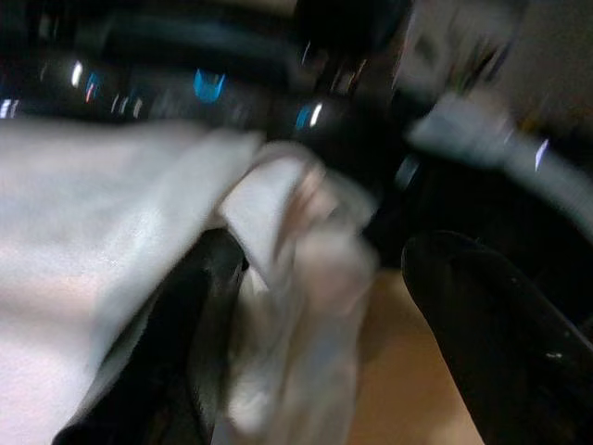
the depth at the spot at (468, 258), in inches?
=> Somewhere near 3.0 inches.
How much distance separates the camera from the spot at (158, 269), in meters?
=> Close to 0.077 meters.
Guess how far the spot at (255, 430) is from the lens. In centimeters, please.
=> 8.5 centimeters or so.
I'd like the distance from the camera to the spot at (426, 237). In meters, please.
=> Estimated at 0.093 meters.
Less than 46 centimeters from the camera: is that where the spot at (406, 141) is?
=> yes
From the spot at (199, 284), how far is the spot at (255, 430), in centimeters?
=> Around 3.9 centimeters, point to point.
